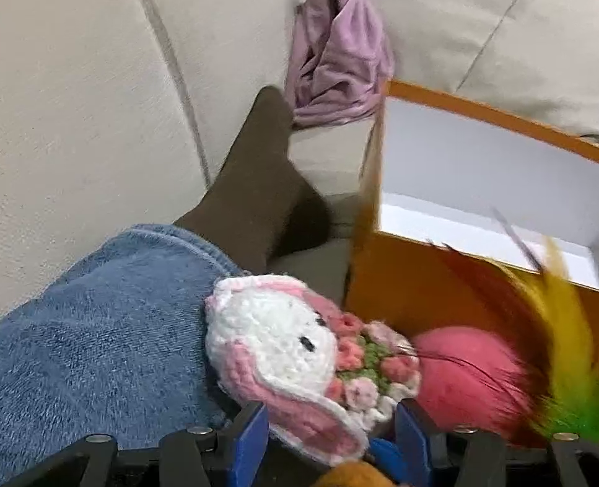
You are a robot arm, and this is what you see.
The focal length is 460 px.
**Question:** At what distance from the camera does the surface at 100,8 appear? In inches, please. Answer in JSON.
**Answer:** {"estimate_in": 11.4}

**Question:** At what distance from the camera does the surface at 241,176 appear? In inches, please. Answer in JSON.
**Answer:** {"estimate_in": 15.8}

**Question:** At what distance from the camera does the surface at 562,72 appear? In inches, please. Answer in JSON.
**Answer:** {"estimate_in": 21.0}

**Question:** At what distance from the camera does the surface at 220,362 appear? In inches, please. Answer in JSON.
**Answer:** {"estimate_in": 7.3}

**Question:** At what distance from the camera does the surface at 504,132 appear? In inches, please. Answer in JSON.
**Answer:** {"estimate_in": 15.0}

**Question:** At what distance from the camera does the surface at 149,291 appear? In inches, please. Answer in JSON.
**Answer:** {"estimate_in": 8.4}

